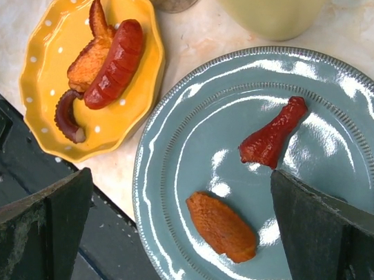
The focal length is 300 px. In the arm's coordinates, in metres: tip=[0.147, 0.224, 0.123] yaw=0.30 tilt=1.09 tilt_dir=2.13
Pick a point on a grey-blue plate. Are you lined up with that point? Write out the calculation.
Grey-blue plate: pixel (337, 146)
Where the gripper would land if lowered vertically: (239, 178)
Error right in the image ≈ 0.074 m
Error up in the image ≈ 0.023 m
Image right, in the arm's axes = (cos(yaw), sin(yaw)) = (cos(0.30), sin(0.30)) = (0.955, 0.296)
Image up, in the arm's axes = (-sin(yaw), cos(yaw)) = (-0.296, 0.955)
Move = error right × image right + error up × image up = 0.074 × (0.955, 0.296) + 0.023 × (-0.296, 0.955) = (0.064, 0.044) m
Target = tip + move = (0.147, 0.224) + (0.064, 0.044) = (0.211, 0.268) m
Distance to move = √(0.064² + 0.044²) = 0.078 m
Lined up (within 0.02 m)? 0.078 ≥ 0.02, so no
